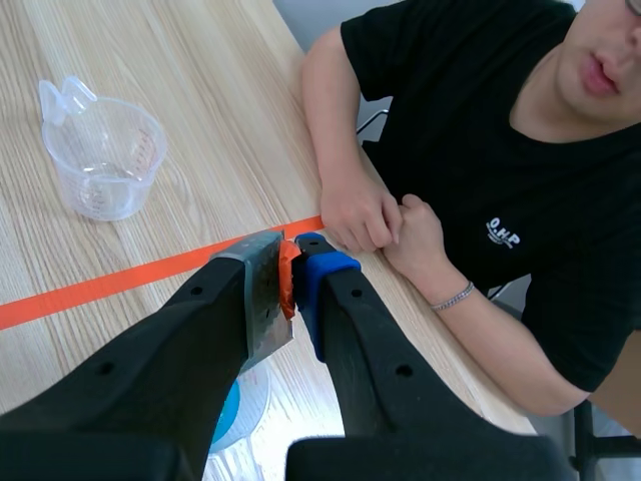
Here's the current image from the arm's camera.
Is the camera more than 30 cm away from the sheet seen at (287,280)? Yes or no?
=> No
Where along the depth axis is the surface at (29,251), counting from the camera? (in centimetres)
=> Its depth is about 33.9 cm.
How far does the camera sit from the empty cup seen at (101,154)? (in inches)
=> 15.5 in or so.
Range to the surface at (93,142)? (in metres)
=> About 0.377 m.
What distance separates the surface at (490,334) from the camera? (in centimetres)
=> It's about 51.5 cm away.
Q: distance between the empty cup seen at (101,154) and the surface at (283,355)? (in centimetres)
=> About 27.8 cm.
